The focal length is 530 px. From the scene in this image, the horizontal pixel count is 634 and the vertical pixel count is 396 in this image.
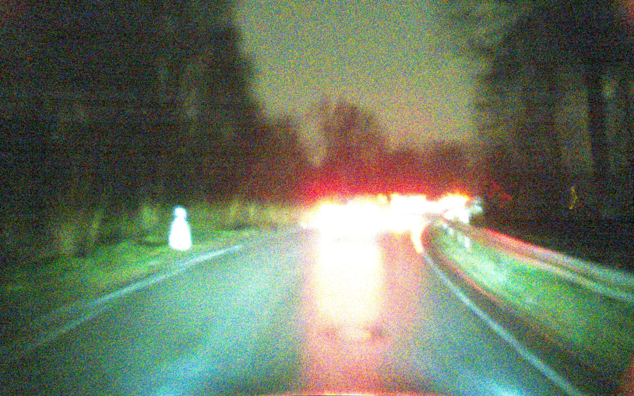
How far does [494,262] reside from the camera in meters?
11.1

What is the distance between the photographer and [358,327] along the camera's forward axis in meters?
6.13

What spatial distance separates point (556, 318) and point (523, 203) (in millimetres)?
17387

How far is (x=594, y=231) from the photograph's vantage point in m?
16.0

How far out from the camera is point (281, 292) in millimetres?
8144

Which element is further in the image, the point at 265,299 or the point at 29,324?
the point at 265,299

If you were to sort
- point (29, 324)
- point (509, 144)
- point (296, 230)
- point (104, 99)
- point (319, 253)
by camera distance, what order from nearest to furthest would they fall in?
point (29, 324)
point (319, 253)
point (104, 99)
point (296, 230)
point (509, 144)

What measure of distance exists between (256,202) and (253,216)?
3.14 ft

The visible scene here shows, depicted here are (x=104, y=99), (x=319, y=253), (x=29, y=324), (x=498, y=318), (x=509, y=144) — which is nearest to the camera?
(x=29, y=324)

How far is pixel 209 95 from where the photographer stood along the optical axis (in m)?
20.9

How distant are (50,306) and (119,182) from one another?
32.8 feet

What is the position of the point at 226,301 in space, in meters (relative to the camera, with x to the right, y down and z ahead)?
(-1.33, 1.42, 7.41)

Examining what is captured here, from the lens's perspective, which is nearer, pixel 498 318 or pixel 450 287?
pixel 498 318

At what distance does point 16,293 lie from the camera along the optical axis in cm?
824

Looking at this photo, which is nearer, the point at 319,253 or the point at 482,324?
the point at 482,324

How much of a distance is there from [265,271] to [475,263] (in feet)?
14.8

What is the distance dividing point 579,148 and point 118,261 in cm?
1285

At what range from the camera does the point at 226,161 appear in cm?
2911

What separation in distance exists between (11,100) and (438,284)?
1283 centimetres

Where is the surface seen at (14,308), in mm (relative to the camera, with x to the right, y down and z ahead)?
(-3958, 1389, 6862)

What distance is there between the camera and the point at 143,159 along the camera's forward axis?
2300 centimetres

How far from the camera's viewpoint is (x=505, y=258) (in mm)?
10425

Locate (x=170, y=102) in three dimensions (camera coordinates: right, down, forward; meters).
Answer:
(-6.48, -3.76, 22.84)
